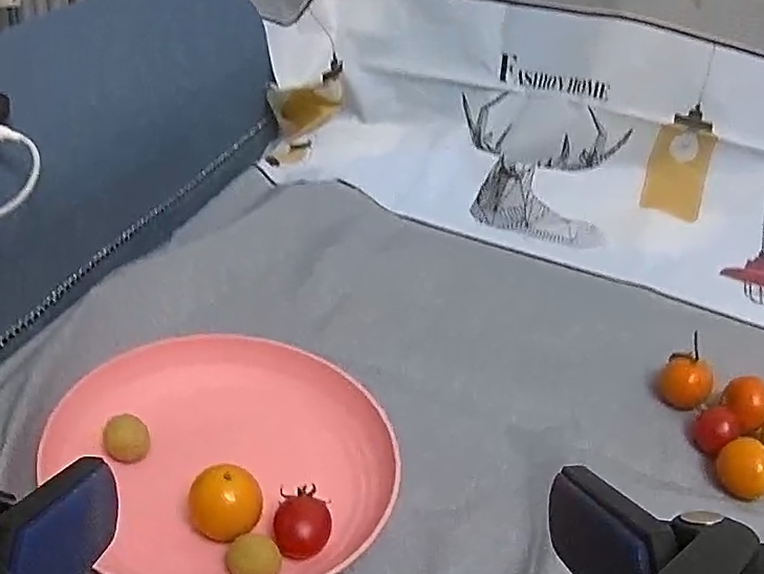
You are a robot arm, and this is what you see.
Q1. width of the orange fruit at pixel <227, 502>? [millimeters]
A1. 38 millimeters.

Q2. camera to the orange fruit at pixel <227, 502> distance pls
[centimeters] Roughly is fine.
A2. 38 centimeters.

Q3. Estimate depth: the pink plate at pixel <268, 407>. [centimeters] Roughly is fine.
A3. 48 centimeters.

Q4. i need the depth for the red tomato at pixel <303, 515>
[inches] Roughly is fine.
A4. 15 inches.

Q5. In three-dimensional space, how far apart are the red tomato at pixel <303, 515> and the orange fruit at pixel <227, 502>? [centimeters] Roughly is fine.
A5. 4 centimeters.

